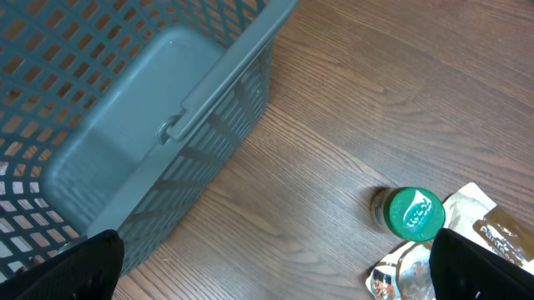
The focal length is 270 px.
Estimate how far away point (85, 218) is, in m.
0.405
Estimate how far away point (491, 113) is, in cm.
41.7
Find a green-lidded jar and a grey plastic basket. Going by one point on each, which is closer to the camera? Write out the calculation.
Green-lidded jar: pixel (406, 207), depth: about 32.3 cm
Grey plastic basket: pixel (134, 79), depth: about 44.4 cm
Depths: 32.3 < 44.4
Closer: green-lidded jar
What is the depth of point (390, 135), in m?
0.426
